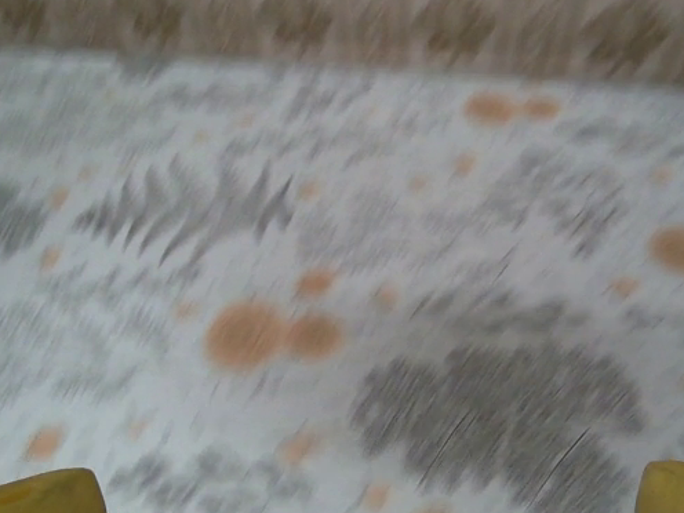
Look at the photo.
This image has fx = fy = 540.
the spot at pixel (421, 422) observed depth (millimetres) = 282
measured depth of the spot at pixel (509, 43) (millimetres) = 472
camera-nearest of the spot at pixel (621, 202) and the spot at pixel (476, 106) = spot at pixel (621, 202)
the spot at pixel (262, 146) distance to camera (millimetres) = 425
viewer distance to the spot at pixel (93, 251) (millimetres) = 372
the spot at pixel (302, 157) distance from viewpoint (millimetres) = 415
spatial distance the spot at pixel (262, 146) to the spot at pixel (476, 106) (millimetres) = 175
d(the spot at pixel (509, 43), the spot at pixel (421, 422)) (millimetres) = 349
